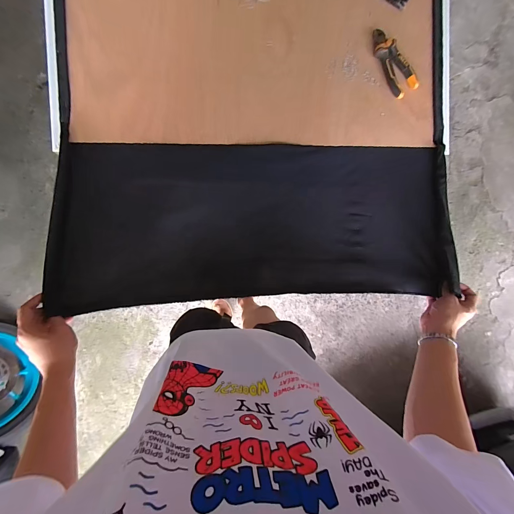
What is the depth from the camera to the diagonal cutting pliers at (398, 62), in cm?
60.1
